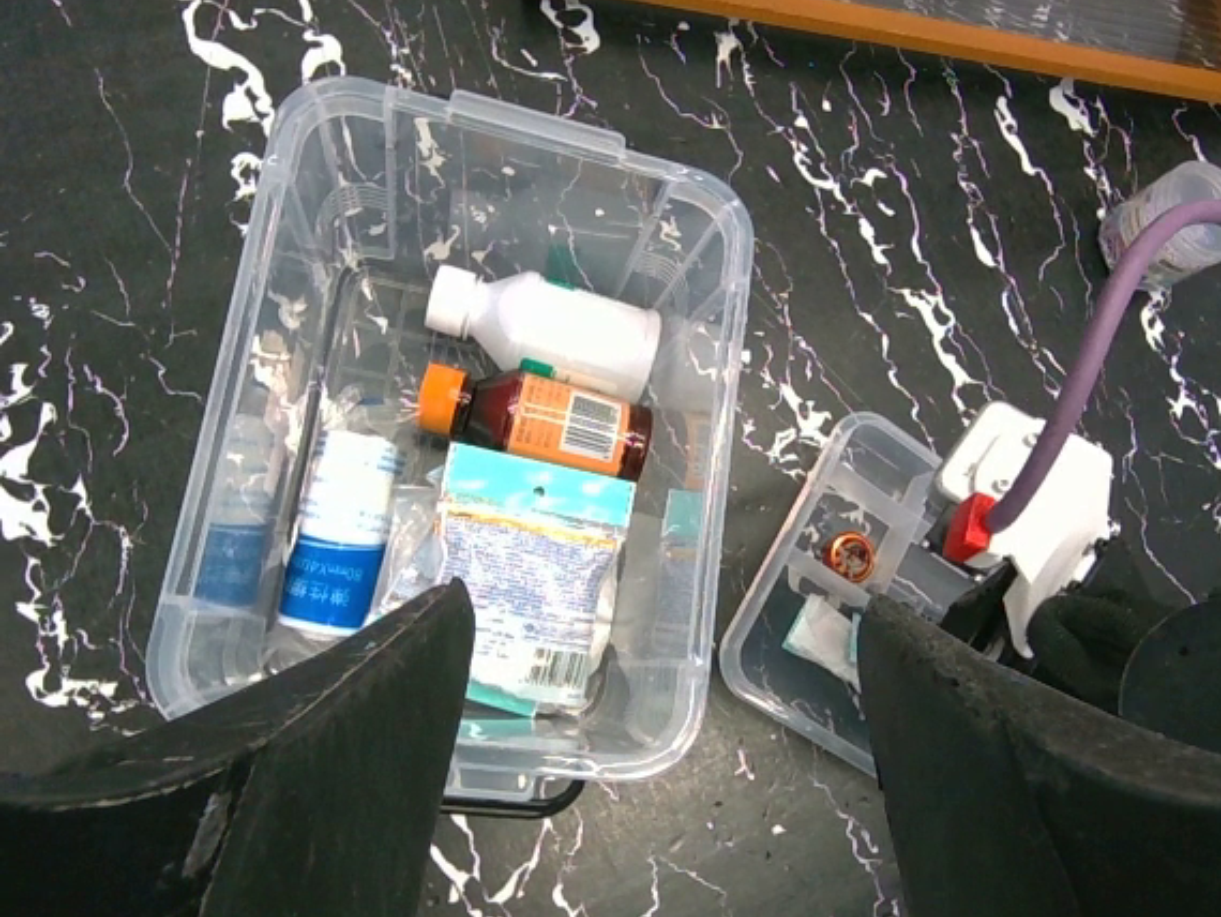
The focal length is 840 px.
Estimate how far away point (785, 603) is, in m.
0.418
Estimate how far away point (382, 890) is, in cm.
10.6
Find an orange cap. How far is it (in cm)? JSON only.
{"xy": [440, 391], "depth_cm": 35.3}
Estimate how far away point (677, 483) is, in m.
0.322
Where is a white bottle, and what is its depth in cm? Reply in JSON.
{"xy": [596, 341], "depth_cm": 36.6}
